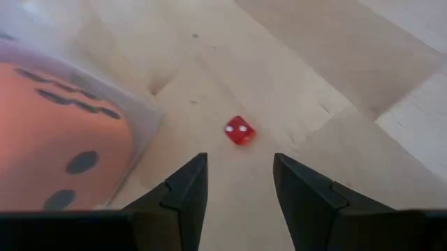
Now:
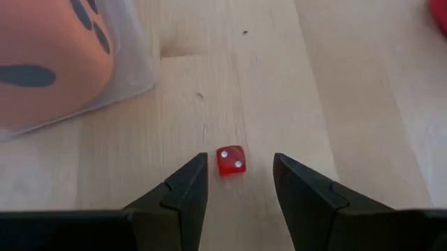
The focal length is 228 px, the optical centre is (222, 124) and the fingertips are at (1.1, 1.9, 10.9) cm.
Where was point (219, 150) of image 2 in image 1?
[225, 128]
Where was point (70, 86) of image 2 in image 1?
[110, 152]
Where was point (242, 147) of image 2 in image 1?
[241, 116]
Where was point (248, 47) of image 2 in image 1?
[204, 43]
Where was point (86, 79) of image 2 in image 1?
[116, 142]
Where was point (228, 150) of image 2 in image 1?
[232, 124]
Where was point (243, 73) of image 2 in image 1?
[212, 64]
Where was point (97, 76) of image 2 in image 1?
[122, 136]
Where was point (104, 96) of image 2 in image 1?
[137, 146]
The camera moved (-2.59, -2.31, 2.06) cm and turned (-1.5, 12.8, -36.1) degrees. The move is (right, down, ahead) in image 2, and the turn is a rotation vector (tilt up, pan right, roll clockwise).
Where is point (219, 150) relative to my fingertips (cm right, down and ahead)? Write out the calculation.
Match in image 1: (225, 128)
Lens distortion: small
With the camera's turn undone = (225, 128) rotated by (1.5, -12.8, 36.1) degrees = (176, 108)
Shift in x = 176 - 219 = -43 px
Pixels from centre = 176 - 222 = -46 px
Depth = (focal length * move right - pixels from centre * move ahead) / shift = (228 * (-2.59) - (-46) * 2.06) / (-43) = (-590.52 - (-94.76)) / (-43) = -495.76 / (-43) = 11.5 cm
Right of the camera = (x - centre x) * depth / focal length = (219 - 222) * 11.5 / 228 = -0.2 cm
Down from the camera = (y - centre y) * depth / focal length = (150 - 124) * 11.5 / 228 = 1.3 cm
Offset = (right, down, depth) - fingertips = (-0.2, 1.3, 11.5) - (1.1, 1.9, 10.9) = (-1.3, -0.6, 0.6) cm
If I closed now, would that point be between the fingertips? maybe
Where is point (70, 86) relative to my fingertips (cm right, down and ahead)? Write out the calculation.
Match in image 1: (110, 152)
Lens distortion: small
With the camera's turn undone = (110, 152) rotated by (1.5, -12.8, 36.1) degrees = (49, 51)
Shift in y = 51 - 86 = -35 px
Pixels from centre = 51 - 124 = -73 px
Depth = (focal length * move down - pixels from centre * move ahead) / shift = (228 * (-2.31) - (-73) * 2.06) / (-35) = (-526.68 - (-150.38)) / (-35) = -376.3 / (-35) = 10.8 cm
Right of the camera = (x - centre x) * depth / focal length = (70 - 222) * 10.8 / 228 = -7.2 cm
Down from the camera = (y - centre y) * depth / focal length = (86 - 124) * 10.8 / 228 = -1.8 cm
Offset = (right, down, depth) - fingertips = (-7.2, -1.8, 10.8) - (1.1, 1.9, 10.9) = (-8.3, -3.7, -0.1) cm
If I closed now, would that point be between the fingertips? no
